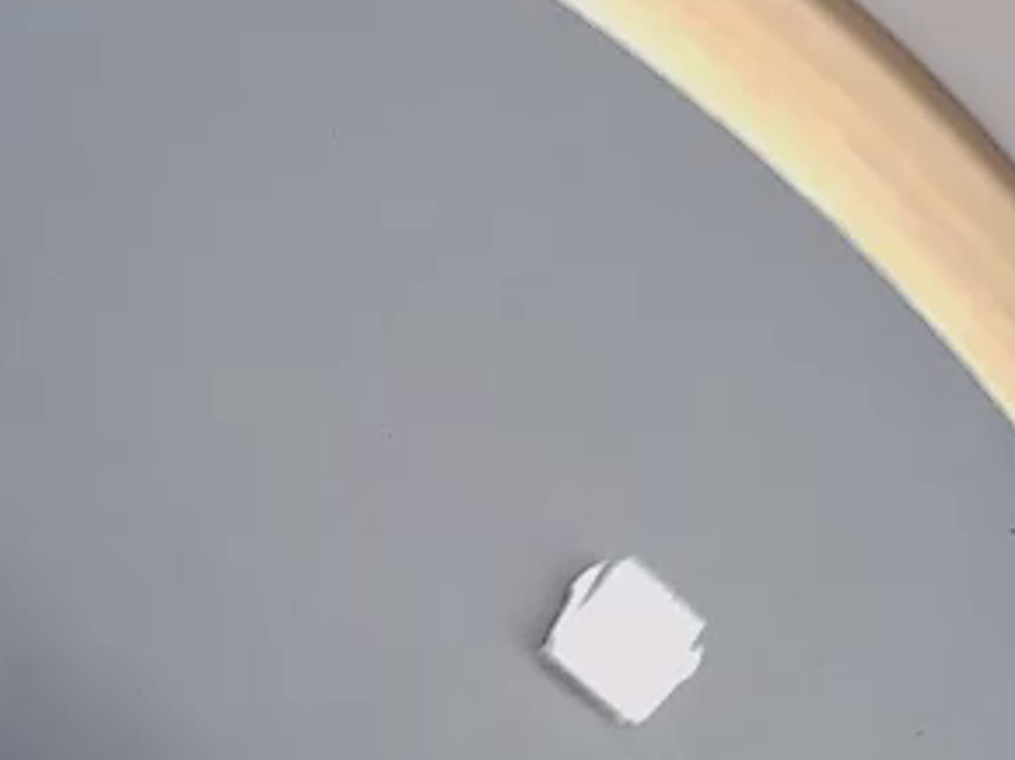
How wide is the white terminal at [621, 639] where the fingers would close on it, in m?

0.030 m

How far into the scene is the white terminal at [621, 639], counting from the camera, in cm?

19.5 cm

